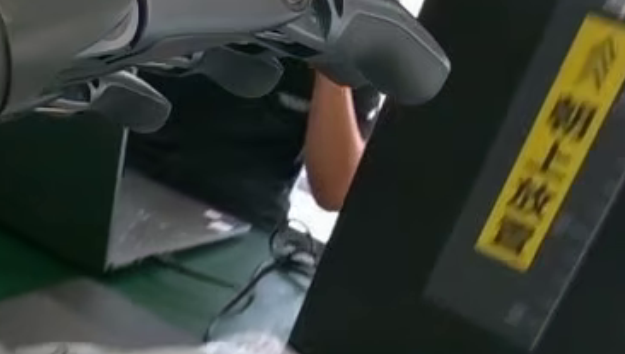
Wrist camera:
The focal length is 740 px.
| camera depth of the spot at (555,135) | 28.2 cm |
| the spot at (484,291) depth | 28.8 cm |
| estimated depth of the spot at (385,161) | 30.6 cm |
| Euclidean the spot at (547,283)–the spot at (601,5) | 10.0 cm |
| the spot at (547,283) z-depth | 28.0 cm |
